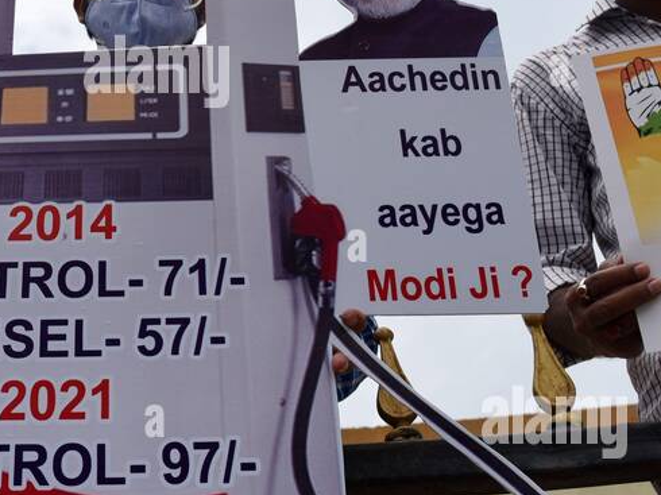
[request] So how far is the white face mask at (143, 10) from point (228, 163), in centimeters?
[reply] 41.2
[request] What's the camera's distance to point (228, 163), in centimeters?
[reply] 134.0
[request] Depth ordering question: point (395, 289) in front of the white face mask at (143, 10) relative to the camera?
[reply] Yes.
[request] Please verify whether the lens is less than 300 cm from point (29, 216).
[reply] Yes.
